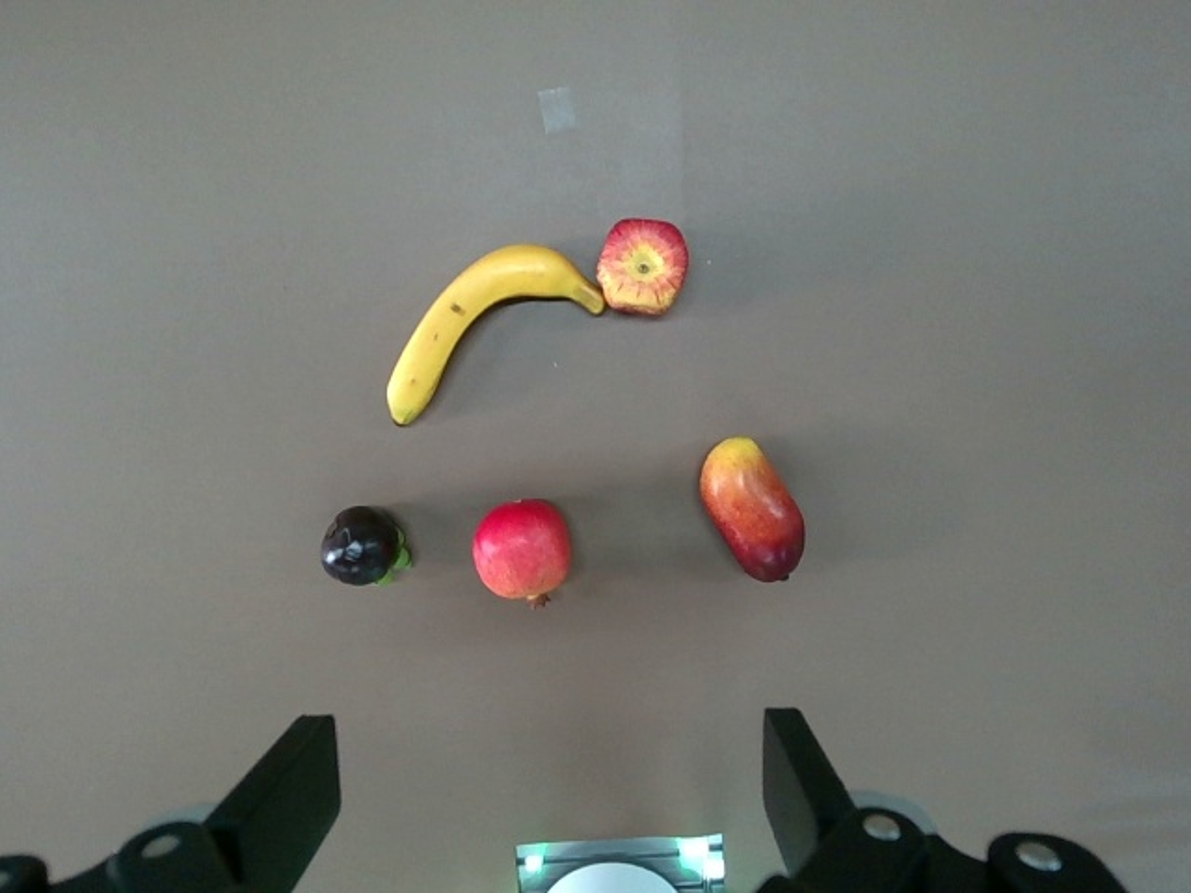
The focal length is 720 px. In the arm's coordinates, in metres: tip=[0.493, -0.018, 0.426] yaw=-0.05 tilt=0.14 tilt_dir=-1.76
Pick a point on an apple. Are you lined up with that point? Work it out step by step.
Apple: pixel (642, 261)
Going straight down, the gripper lands at: (598, 409)
Gap right in the picture ≈ 0.034 m
Gap up in the picture ≈ 0.114 m
Picture right, in the arm's axes = (cos(yaw), sin(yaw)) = (cos(-0.05), sin(-0.05)) = (0.999, -0.050)
Picture up, in the arm's axes = (-sin(yaw), cos(yaw)) = (0.050, 0.999)
Move = gap right × picture right + gap up × picture up = 0.034 × (0.999, -0.050) + 0.114 × (0.050, 0.999) = (0.040, 0.112) m
Goal = tip + move = (0.493, -0.018) + (0.040, 0.112) = (0.533, 0.094) m
Distance to move = √(0.040² + 0.112²) = 0.119 m
Lined up (within 0.02 m)? 0.119 ≥ 0.02, so no
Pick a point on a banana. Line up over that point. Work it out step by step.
Banana: pixel (518, 270)
Going straight down, the gripper lands at: (598, 409)
Gap right in the picture ≈ -0.056 m
Gap up in the picture ≈ 0.110 m
Picture right, in the arm's axes = (cos(yaw), sin(yaw)) = (cos(-0.05), sin(-0.05)) = (0.999, -0.050)
Picture up, in the arm's axes = (-sin(yaw), cos(yaw)) = (0.050, 0.999)
Move = gap right × picture right + gap up × picture up = -0.056 × (0.999, -0.050) + 0.110 × (0.050, 0.999) = (-0.050, 0.113) m
Goal = tip + move = (0.493, -0.018) + (-0.050, 0.113) = (0.443, 0.095) m
Distance to move = √((-0.050)² + 0.113²) = 0.124 m
Already lined up (within 0.02 m)? 0.124 ≥ 0.02, so no
